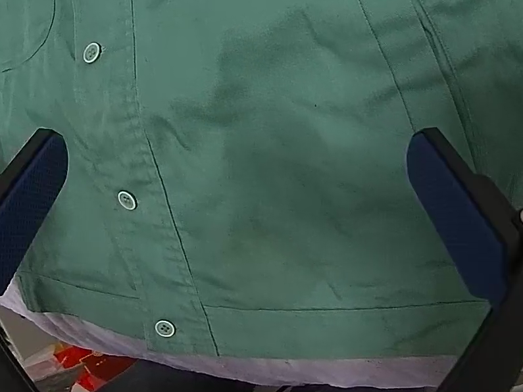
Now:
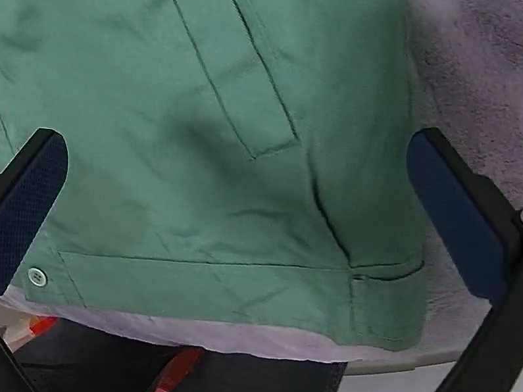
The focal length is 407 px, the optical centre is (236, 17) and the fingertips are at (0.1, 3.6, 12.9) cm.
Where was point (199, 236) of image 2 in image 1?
[381, 287]
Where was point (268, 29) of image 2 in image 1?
[477, 123]
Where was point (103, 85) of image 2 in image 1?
[315, 162]
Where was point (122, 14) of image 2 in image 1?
[347, 103]
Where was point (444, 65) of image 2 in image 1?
out of view
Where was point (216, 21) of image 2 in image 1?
[437, 114]
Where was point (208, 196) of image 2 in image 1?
[399, 252]
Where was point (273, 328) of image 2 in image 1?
[416, 359]
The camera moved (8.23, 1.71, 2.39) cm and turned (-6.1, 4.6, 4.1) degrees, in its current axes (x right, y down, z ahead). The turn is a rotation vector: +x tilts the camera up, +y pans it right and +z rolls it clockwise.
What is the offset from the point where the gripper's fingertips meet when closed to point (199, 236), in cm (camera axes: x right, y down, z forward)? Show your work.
In image 1: (381, 287)
Lens distortion: too large to triangulate
Depth by eye ~ 15.2 cm
Right of the camera ~ -1.6 cm
Down from the camera ~ 9.2 cm
Offset = (right, down, depth) - fingertips = (-1.6, 9.2, 15.2) - (0.1, 3.6, 12.9) = (-1.7, 5.6, 2.3) cm
Would closing now pinch that exact spot? no
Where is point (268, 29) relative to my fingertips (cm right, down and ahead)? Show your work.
In image 1: (477, 123)
Lens distortion: too large to triangulate
Depth by eye ~ 13.3 cm
Right of the camera = (x - centre x) * depth / focal length = (268 - 236) * 13.3 / 407 = 1.0 cm
Down from the camera = (y - centre y) * depth / focal length = (29 - 17) * 13.3 / 407 = 0.4 cm
Offset = (right, down, depth) - fingertips = (1.0, 0.4, 13.3) - (0.1, 3.6, 12.9) = (0.9, -3.2, 0.4) cm
Would closing now pinch that exact spot? no
